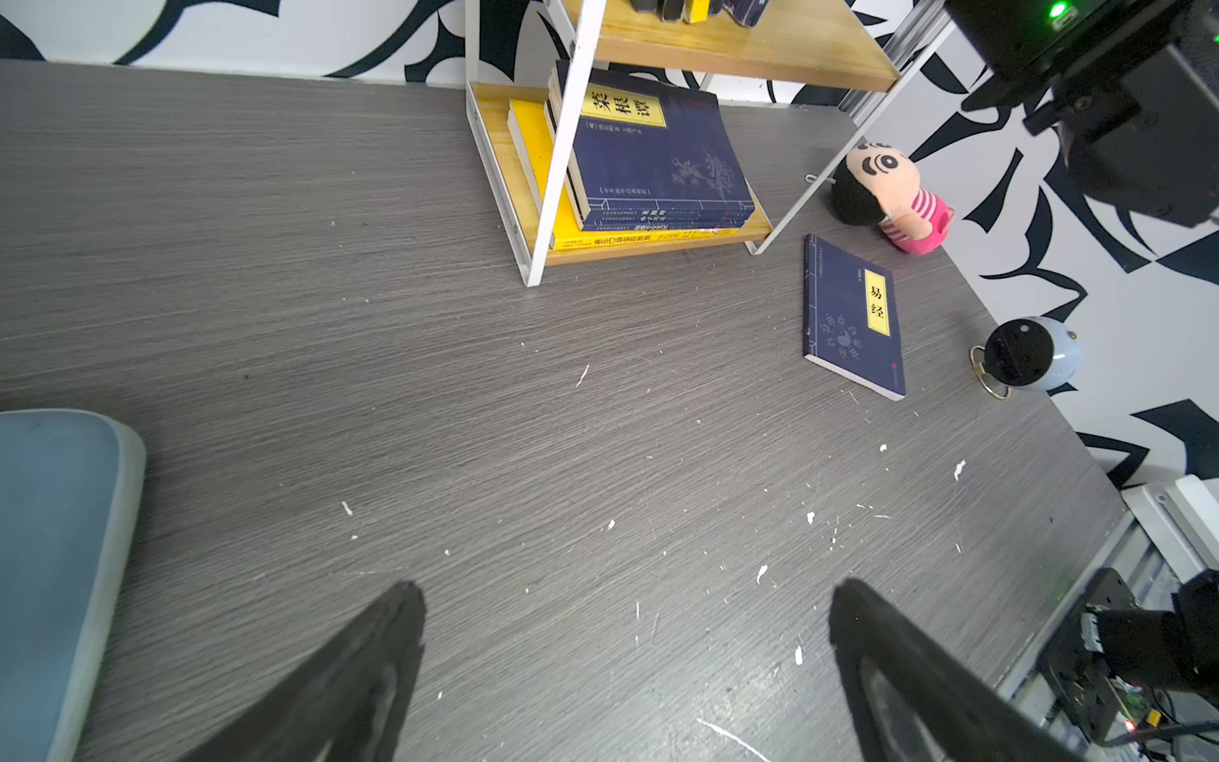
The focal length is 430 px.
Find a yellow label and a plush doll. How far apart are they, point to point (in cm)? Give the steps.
Yellow label: pixel (873, 281), depth ≈ 55.8 cm
Plush doll: pixel (878, 194), depth ≈ 55.7 cm
Gap across the image ≈ 10.6 cm
Depth gap = 55.8 − 55.7 = 0.1 cm
Straight-line distance = √(gap across the image² + depth gap²) = √(10.6² + 0.1²) = 10.6 cm
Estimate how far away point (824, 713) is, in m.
0.324
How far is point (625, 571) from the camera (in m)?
0.316
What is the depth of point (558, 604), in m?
0.291
